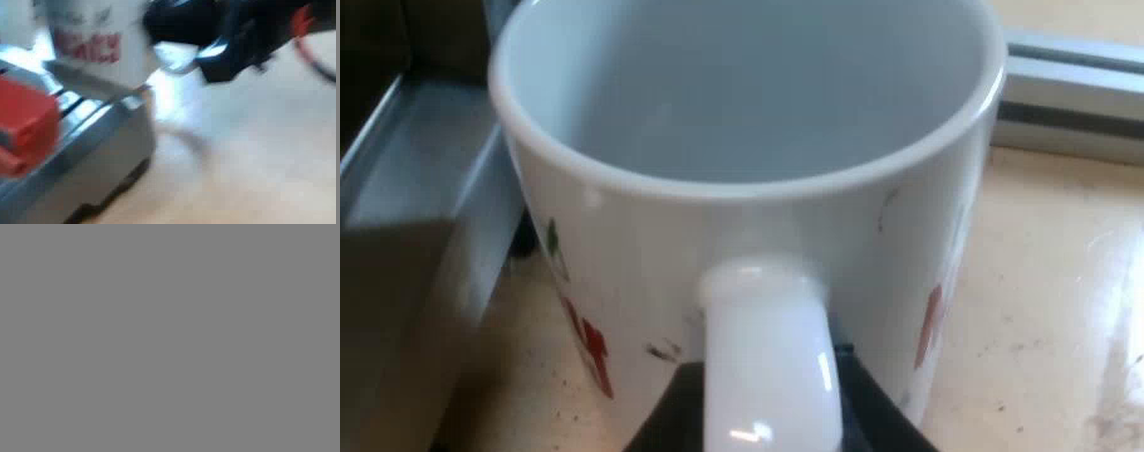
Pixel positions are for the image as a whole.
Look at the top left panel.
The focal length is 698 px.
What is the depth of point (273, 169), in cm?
46.0
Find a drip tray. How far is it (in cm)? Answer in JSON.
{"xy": [1, 198], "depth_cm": 36.1}
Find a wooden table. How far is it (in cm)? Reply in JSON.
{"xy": [231, 221], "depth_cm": 42.0}
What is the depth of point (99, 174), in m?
0.409
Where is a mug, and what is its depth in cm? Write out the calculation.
Pixel: (93, 2)
Opposite edges: (42, 14), (143, 11)
Size in pixels = √((143 − 42)² + (14 − 11)²) = 101 px
Actual size ≈ 7.3 cm
Depth = focal length × actual size / size in pixels = 698 × 7.3 / 101 = 50.4 cm
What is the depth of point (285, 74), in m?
0.557
